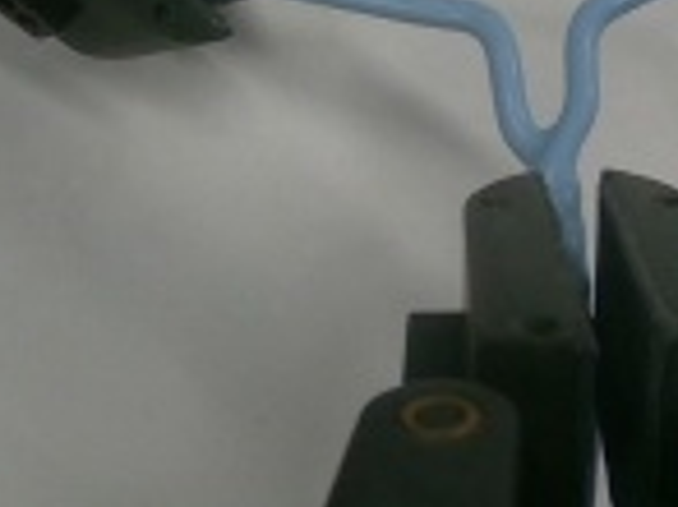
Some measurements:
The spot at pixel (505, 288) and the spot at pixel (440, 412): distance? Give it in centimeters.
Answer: 1.5 centimeters.
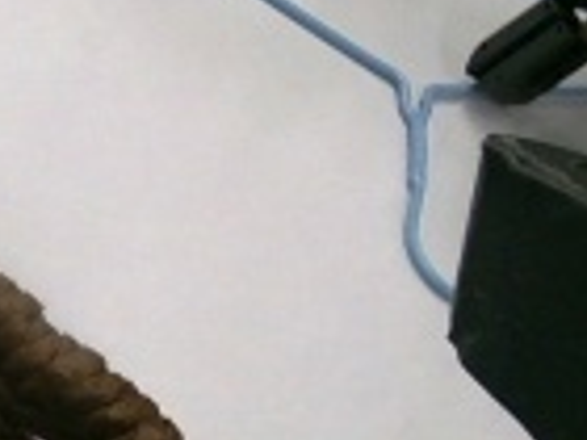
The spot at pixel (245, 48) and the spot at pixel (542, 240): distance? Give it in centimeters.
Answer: 26.1 centimeters.
